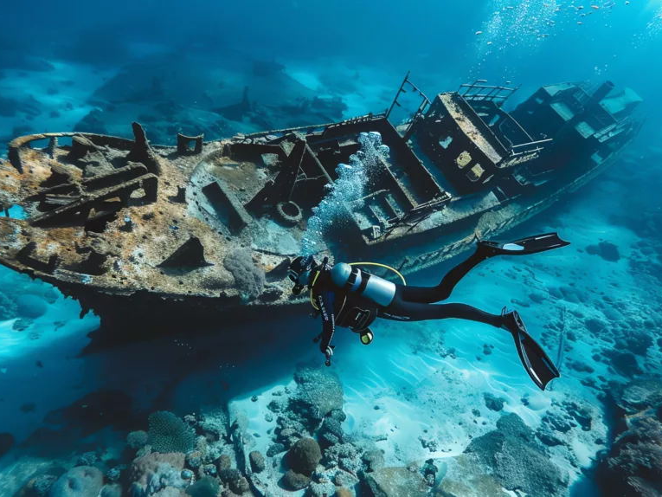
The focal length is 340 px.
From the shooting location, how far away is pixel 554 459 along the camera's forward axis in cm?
974

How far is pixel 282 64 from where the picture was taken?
4060 cm

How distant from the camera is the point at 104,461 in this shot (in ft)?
24.5

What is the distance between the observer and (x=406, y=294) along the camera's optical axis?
20.3 ft

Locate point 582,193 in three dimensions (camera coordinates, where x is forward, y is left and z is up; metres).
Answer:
(23.16, -17.48, 3.82)

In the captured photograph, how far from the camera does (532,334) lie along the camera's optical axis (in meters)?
13.3

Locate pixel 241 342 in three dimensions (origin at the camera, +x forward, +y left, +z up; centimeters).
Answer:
(974, 255, -269)

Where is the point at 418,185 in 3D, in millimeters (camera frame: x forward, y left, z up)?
(11539, -3016, 2156)

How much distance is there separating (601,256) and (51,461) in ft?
80.5

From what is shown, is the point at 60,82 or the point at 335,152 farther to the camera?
the point at 60,82

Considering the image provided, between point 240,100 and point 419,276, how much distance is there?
2202 cm

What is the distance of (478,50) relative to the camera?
64.9 m

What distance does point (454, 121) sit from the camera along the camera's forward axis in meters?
12.9

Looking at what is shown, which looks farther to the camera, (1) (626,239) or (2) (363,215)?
(1) (626,239)

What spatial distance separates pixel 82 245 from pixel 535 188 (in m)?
16.7

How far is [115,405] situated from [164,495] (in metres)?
2.80

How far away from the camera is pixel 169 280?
256 inches

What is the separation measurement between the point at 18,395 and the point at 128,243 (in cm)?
551

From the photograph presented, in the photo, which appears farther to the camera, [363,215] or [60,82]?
[60,82]

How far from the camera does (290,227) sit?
30.3 feet

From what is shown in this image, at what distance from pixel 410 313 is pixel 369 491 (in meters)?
4.74

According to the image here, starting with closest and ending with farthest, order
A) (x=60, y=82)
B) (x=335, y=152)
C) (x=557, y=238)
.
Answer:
(x=557, y=238) < (x=335, y=152) < (x=60, y=82)

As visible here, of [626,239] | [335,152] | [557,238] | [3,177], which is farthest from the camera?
[626,239]
